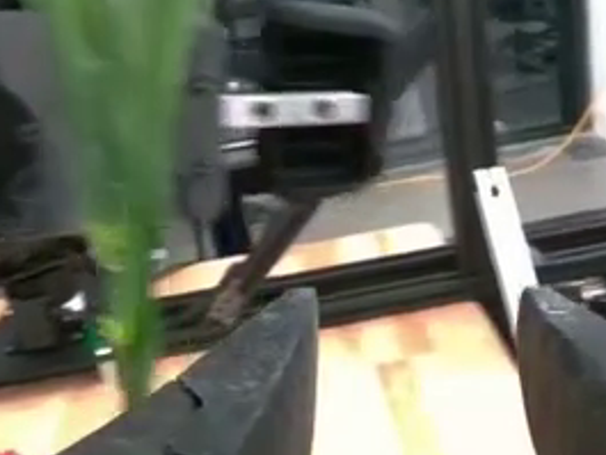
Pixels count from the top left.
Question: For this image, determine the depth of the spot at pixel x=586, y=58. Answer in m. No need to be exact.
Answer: Roughly 3.35 meters from the viewpoint.

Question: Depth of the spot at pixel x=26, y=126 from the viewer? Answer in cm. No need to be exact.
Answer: Maybe 19 centimeters.

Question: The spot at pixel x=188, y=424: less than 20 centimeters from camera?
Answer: Yes

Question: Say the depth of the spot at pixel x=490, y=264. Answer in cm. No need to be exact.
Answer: It's about 59 centimeters away.

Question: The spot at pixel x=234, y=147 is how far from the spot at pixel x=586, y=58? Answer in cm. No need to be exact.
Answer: The distance is about 347 centimeters.

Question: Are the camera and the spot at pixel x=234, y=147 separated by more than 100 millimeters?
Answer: Yes

